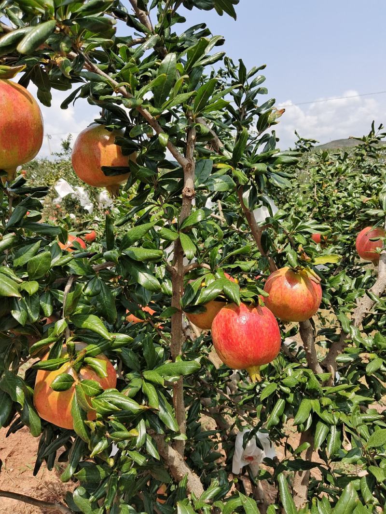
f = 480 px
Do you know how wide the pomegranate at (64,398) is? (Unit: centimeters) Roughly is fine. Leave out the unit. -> 10
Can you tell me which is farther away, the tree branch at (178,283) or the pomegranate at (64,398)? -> tree branch
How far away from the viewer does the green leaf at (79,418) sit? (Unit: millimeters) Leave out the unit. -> 512
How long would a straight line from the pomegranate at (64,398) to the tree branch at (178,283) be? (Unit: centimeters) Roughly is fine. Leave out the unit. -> 20
